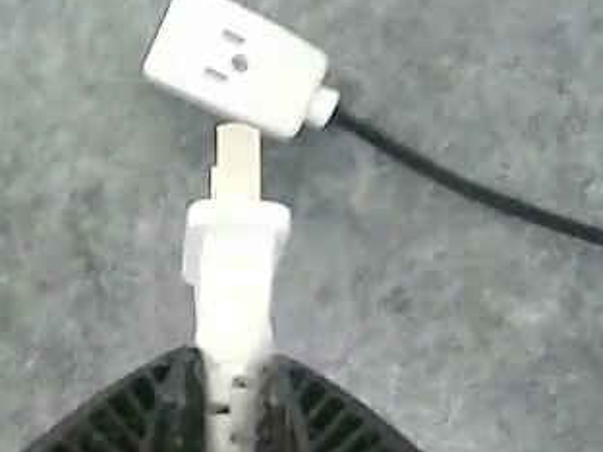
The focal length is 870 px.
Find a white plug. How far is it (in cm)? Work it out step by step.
Position in the image: (229, 60)
Edge pixels: (160, 25), (332, 114)
Size in pixels = √((332 - 160)² + (114 - 25)²) = 194 px
Real size ≈ 5.7 cm
Distance = focal length × real size / size in pixels = 870 × 5.7 / 194 = 25.6 cm
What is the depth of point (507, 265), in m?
0.285
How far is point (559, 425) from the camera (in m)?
0.290
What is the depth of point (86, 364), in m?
0.275
